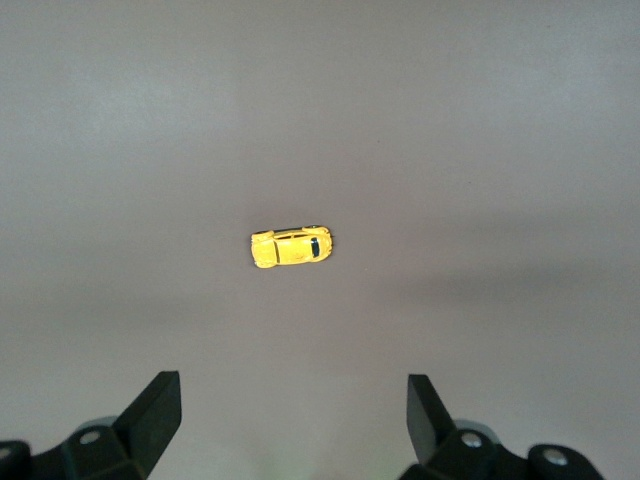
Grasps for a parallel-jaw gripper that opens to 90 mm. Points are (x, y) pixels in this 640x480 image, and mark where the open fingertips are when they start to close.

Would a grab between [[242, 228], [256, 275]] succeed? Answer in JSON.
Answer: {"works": false, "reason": "slips"}

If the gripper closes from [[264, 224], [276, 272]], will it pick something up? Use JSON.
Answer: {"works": true}

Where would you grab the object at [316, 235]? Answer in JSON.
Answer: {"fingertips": [[288, 222], [296, 265]]}

